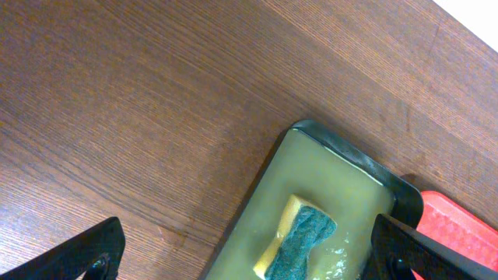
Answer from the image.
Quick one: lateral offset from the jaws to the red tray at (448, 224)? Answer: right: 27.1 centimetres
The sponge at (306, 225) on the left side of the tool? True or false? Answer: false
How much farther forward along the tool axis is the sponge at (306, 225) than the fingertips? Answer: 13.2 centimetres
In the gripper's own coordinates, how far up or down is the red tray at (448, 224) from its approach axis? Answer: down: 18.0 centimetres
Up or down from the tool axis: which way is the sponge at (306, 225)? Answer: down
